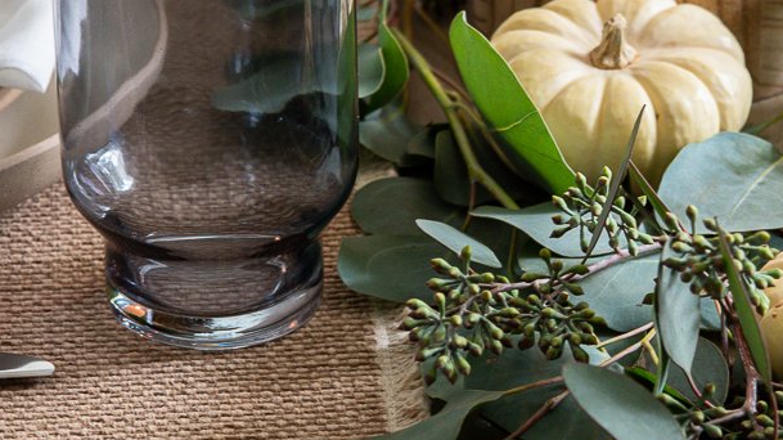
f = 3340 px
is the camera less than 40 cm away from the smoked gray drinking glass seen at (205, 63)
No
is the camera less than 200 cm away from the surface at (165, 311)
Yes
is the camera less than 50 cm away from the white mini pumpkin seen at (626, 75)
No
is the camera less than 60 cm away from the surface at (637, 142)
No
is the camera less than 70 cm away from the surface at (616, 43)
No
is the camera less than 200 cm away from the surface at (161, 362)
Yes
